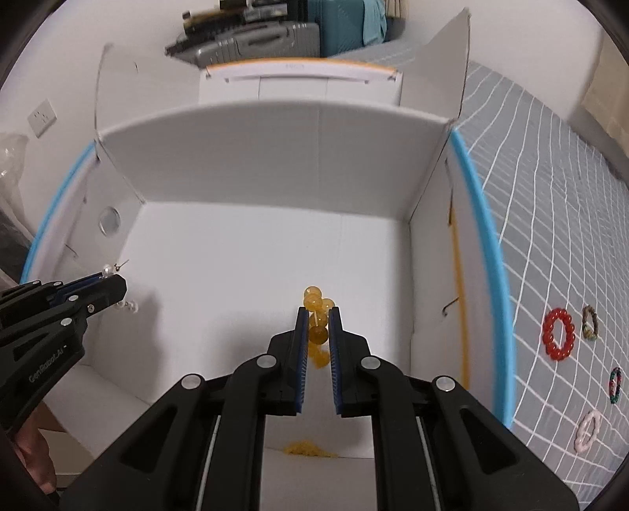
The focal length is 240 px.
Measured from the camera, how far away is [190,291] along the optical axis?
0.20 m

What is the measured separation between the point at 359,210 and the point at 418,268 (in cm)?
7.9

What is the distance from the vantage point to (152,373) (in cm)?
16.2

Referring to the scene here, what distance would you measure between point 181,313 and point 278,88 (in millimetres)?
347

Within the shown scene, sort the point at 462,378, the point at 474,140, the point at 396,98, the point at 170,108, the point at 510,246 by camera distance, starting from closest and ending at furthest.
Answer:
the point at 462,378 < the point at 510,246 < the point at 170,108 < the point at 396,98 < the point at 474,140

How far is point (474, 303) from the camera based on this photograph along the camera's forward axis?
0.10 meters

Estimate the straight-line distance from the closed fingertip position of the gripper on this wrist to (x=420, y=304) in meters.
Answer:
0.09

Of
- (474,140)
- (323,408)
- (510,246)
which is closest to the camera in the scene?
(323,408)

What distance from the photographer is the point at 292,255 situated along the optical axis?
0.22 meters

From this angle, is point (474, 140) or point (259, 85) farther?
point (474, 140)

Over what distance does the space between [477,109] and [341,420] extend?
0.73m

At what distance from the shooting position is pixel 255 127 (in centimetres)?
15.7

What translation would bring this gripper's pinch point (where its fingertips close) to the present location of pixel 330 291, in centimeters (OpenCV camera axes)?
(0.7, -0.7, 7.1)

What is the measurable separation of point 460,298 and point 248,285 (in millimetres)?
164

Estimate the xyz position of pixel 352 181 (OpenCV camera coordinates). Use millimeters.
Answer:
(26, -64, 196)

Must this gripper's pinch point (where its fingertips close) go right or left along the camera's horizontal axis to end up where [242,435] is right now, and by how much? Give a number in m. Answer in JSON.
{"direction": "left", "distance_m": 0.019}

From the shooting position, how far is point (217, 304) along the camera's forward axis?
0.19m

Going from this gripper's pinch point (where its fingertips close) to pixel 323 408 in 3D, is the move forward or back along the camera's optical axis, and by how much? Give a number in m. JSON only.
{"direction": "forward", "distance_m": 0.028}

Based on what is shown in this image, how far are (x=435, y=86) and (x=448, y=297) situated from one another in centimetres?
18.8

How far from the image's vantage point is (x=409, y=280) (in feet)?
0.67

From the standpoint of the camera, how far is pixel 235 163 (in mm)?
191

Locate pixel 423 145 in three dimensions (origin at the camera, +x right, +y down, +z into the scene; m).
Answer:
(0.074, -0.081, 0.152)

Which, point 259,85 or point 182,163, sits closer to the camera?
point 182,163

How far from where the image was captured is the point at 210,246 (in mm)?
220

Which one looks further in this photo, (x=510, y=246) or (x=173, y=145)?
(x=510, y=246)

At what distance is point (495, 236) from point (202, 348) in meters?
0.22

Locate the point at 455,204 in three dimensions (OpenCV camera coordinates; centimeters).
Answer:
(8.1, -3.1, 12.8)
